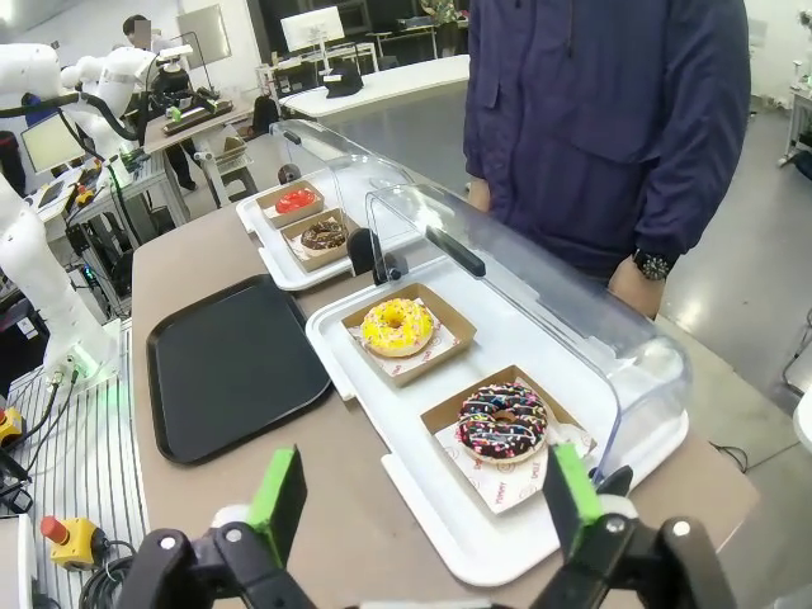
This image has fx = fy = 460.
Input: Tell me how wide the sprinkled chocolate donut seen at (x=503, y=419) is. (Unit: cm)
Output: 8.9 centimeters
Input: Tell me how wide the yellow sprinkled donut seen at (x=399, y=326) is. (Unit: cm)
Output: 9.2 centimeters
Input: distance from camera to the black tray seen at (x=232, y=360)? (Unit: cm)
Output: 64.2 centimeters
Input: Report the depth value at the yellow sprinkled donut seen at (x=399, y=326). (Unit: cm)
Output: 60.6 centimeters
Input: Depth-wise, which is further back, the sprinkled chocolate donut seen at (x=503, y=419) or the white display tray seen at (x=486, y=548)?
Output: The sprinkled chocolate donut
